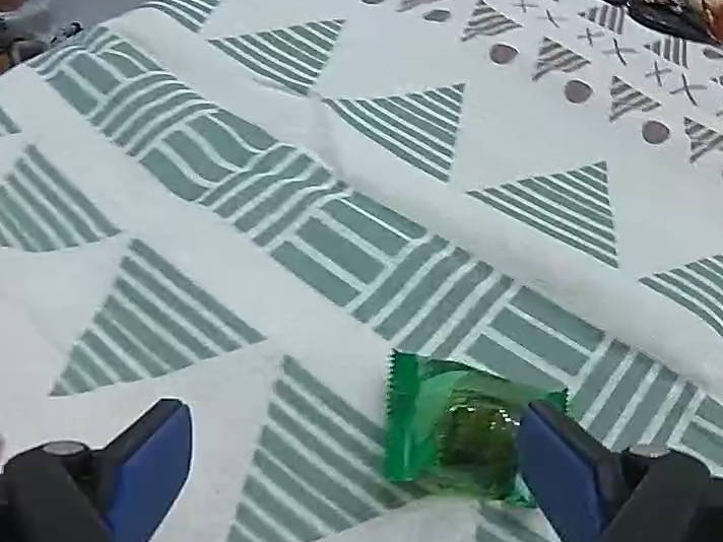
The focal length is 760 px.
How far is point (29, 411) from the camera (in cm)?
23.3
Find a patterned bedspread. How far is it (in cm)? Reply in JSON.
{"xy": [374, 136], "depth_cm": 34.9}
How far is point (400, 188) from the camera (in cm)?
32.5
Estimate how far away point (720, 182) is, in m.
0.342
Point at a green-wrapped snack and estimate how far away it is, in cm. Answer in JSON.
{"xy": [453, 415], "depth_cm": 21.8}
